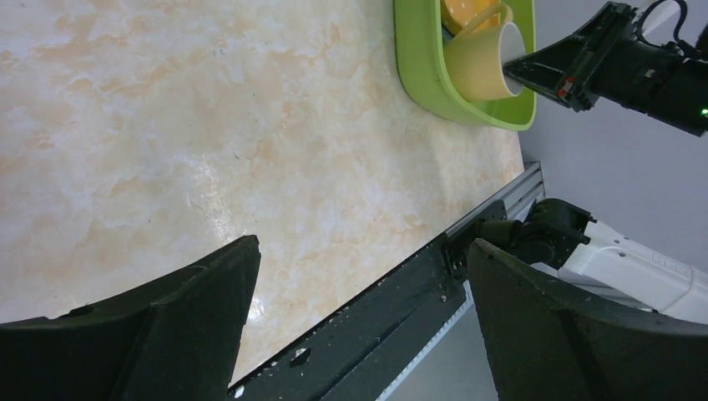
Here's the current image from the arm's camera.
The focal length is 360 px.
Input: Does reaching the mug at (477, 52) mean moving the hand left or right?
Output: Right
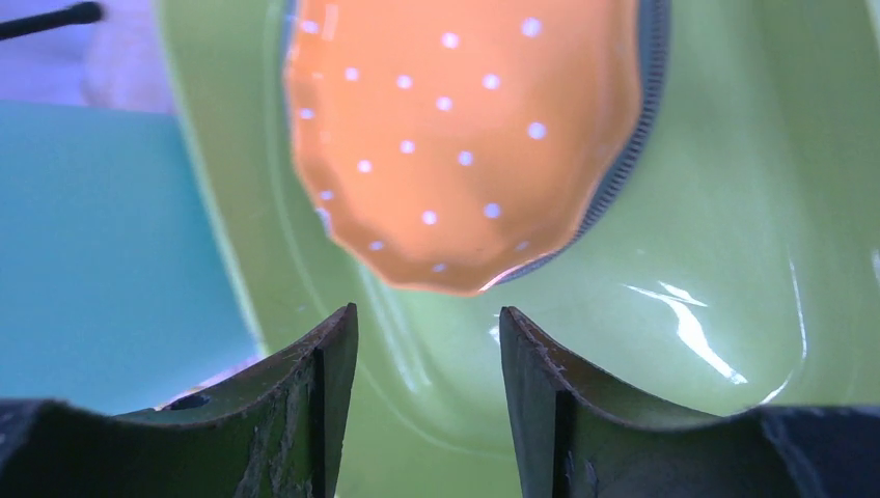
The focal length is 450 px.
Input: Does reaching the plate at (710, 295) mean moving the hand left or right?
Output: Right
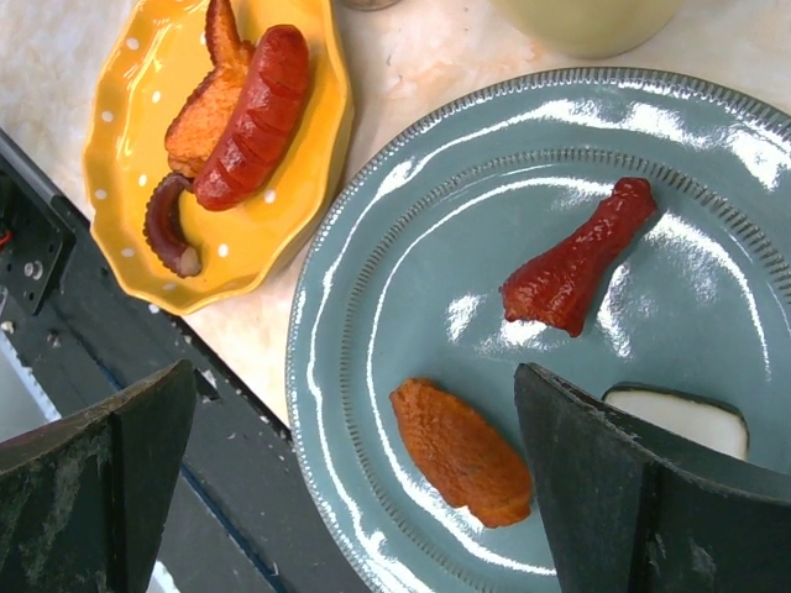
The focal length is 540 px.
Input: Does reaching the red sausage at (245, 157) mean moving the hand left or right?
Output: Left
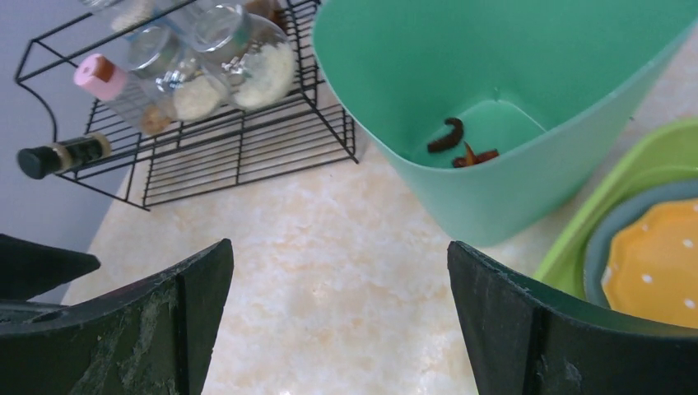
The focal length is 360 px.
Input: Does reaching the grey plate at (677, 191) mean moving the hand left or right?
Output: Right
